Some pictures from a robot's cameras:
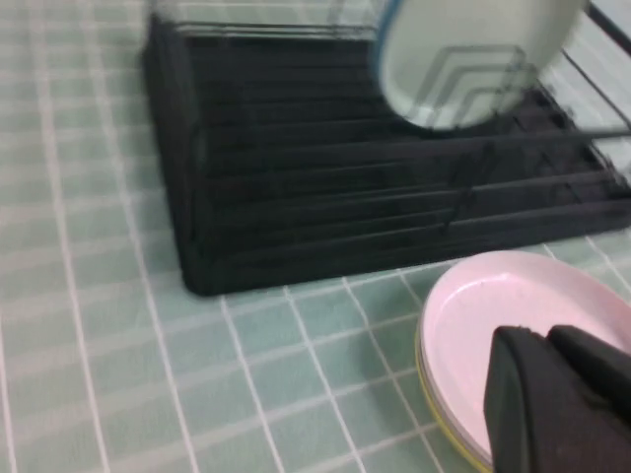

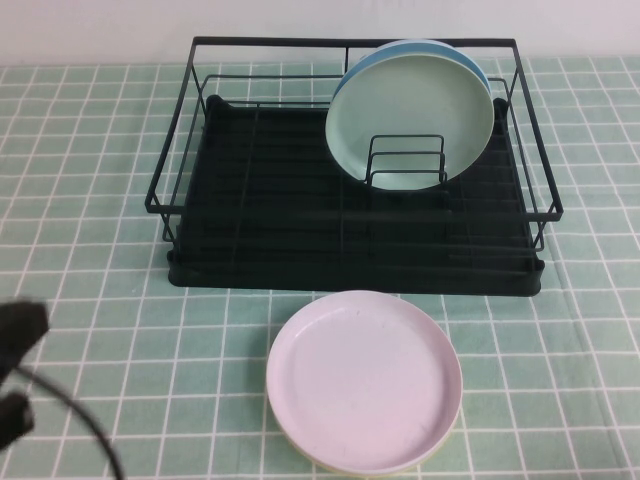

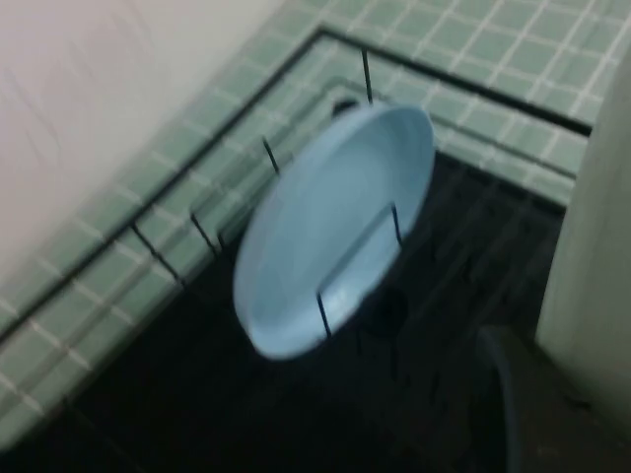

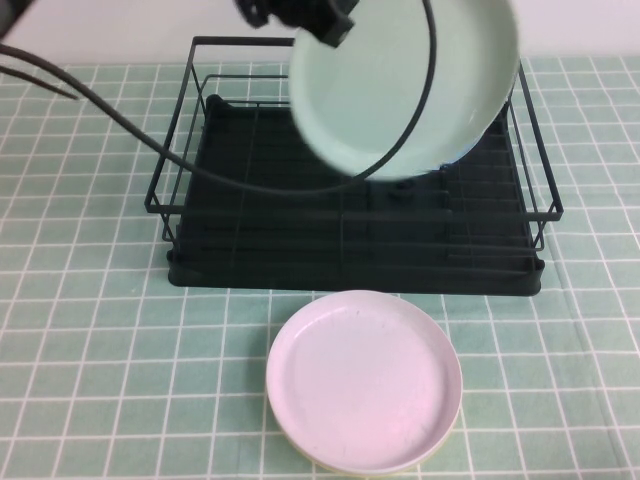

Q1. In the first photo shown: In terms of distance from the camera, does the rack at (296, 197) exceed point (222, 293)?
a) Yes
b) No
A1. a

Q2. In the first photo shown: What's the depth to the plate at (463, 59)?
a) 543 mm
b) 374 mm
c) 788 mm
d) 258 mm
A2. a

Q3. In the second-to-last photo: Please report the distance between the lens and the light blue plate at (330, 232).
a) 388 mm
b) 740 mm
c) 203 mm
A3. a

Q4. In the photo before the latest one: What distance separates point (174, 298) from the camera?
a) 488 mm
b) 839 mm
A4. a

